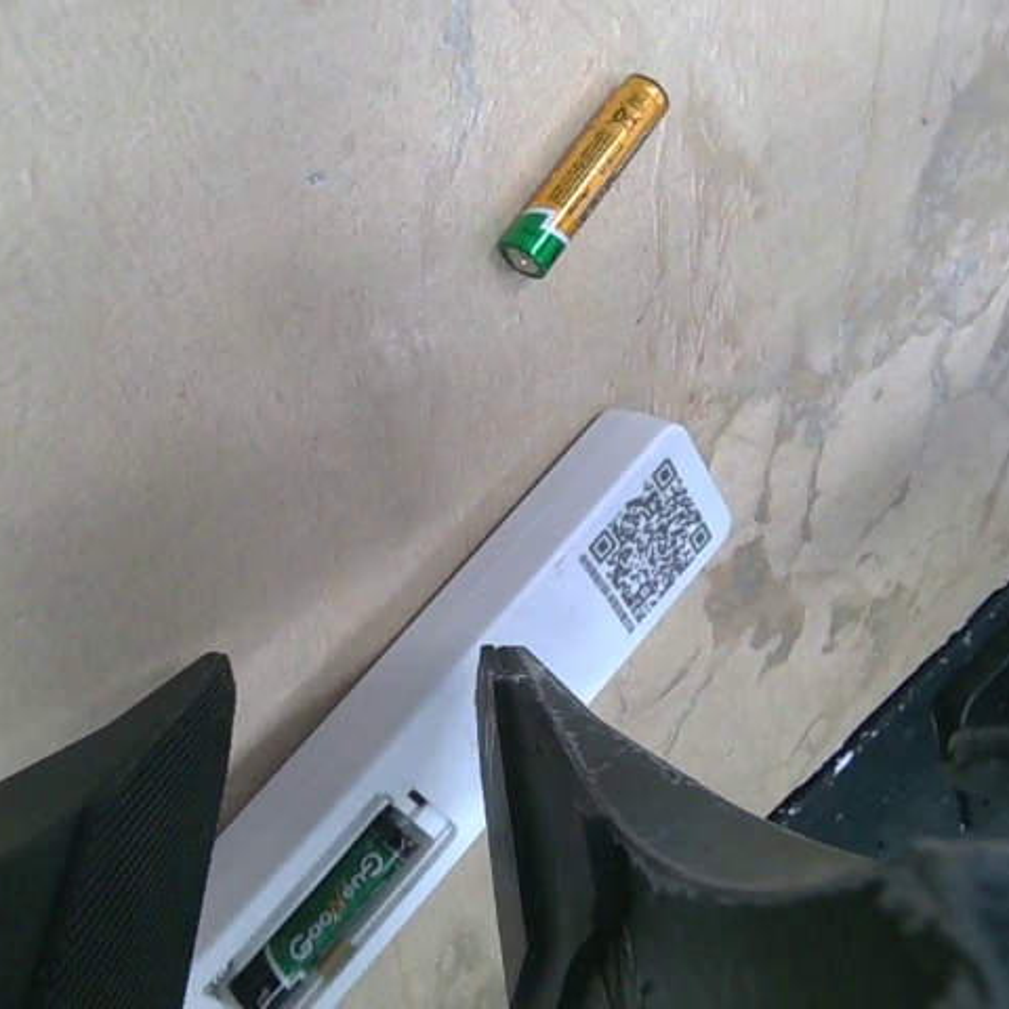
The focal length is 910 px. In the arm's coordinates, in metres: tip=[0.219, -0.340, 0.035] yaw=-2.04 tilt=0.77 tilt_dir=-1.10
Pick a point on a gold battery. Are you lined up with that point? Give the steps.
Gold battery: pixel (560, 209)
Where the gripper would land if lowered vertically: (304, 611)
Offset right in the picture: about 0.047 m
Offset up in the picture: about 0.073 m
Picture right, in the arm's axes = (cos(yaw), sin(yaw)) = (cos(-2.04), sin(-2.04)) = (-0.452, -0.892)
Picture up, in the arm's axes = (-sin(yaw), cos(yaw)) = (0.892, -0.452)
Move = offset right * picture right + offset up * picture up = 0.047 * (-0.452, -0.892) + 0.073 * (0.892, -0.452) = (0.044, -0.075) m
Goal = tip + move = (0.219, -0.340) + (0.044, -0.075) = (0.263, -0.415) m
Distance to move = sqrt(0.044^2 + (-0.075)^2) = 0.087 m
Lined up (within 0.02 m)? 0.087 >= 0.02, so no
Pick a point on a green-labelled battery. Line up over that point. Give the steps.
Green-labelled battery: pixel (337, 904)
Where the gripper would land if lowered vertically: (304, 611)
Offset right in the picture: about -0.002 m
Offset up in the picture: about -0.051 m
Picture right, in the arm's axes = (cos(yaw), sin(yaw)) = (cos(-2.04), sin(-2.04)) = (-0.452, -0.892)
Picture up, in the arm's axes = (-sin(yaw), cos(yaw)) = (0.892, -0.452)
Move = offset right * picture right + offset up * picture up = -0.002 * (-0.452, -0.892) + (-0.051) * (0.892, -0.452) = (-0.045, 0.025) m
Goal = tip + move = (0.219, -0.340) + (-0.045, 0.025) = (0.174, -0.315) m
Distance to move = sqrt((-0.045)^2 + 0.025^2) = 0.051 m
Lined up already (within 0.02 m)? 0.051 >= 0.02, so no
